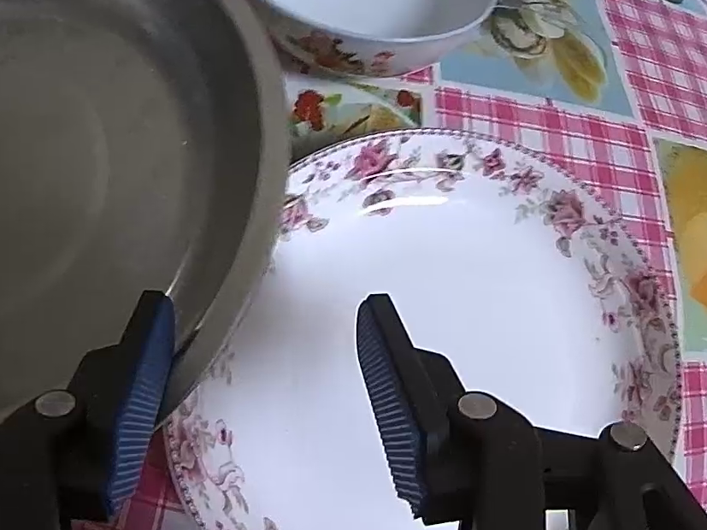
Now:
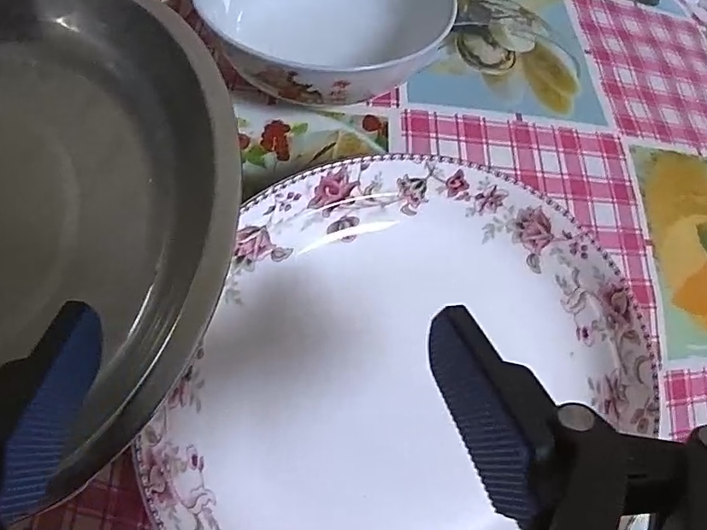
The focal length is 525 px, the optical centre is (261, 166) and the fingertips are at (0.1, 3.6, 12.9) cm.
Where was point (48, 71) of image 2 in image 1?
[77, 28]
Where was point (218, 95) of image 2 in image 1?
[264, 57]
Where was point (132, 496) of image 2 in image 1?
[160, 472]
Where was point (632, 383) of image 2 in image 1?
[655, 370]
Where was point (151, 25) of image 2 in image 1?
out of view
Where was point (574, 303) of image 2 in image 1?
[601, 289]
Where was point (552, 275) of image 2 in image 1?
[581, 259]
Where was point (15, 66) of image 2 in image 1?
[41, 22]
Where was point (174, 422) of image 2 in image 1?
[205, 395]
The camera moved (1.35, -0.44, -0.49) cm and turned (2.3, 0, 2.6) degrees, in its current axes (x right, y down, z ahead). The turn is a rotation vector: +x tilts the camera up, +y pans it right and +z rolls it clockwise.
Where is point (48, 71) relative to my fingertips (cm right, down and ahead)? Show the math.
Same point in image 1: (77, 28)
Lens distortion: too large to triangulate
Depth: about 20.7 cm
Right of the camera: about -9.0 cm
Down from the camera: about -4.0 cm
From the fingertips = (right, down, depth) - fingertips = (-9.0, -4.0, 20.7) - (0.1, 3.6, 12.9) = (-9.1, -7.6, 7.8) cm
Between the fingers? no
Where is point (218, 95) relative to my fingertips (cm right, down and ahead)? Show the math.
Same point in image 1: (264, 57)
Lens distortion: small
With the camera's turn undone = (264, 57) rotated by (-2.3, 0, -2.6) degrees = (260, 79)
Disparity in x = 260 - 218 = 42 px
Pixels from centre = 260 - 261 = -1 px
Depth = (focal length * move right - pixels from centre * move ahead) / disparity = (525 * 1.35 - (-1) * (-0.49)) / 42 = (708.75 - 0.49) / 42 = 708.26 / 42 = 16.9 cm
Right of the camera = (x - centre x) * depth / focal length = (218 - 261) * 16.9 / 525 = -1.4 cm
Down from the camera = (y - centre y) * depth / focal length = (95 - 166) * 16.9 / 525 = -2.3 cm
From the fingertips = (right, down, depth) - fingertips = (-1.4, -2.3, 16.9) - (0.1, 3.6, 12.9) = (-1.5, -5.9, 4.0) cm
Between the fingers? no
